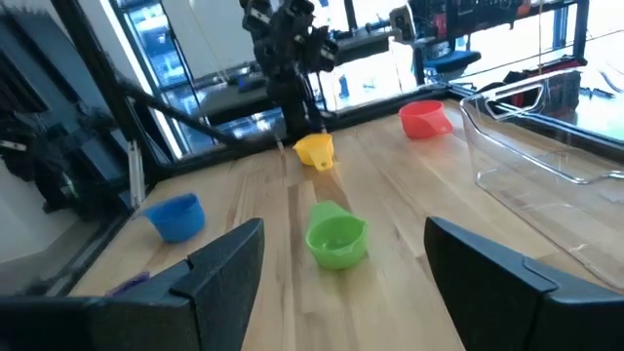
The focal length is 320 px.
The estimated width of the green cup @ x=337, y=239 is 7 centimetres.
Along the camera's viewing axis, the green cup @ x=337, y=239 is 38 centimetres out.
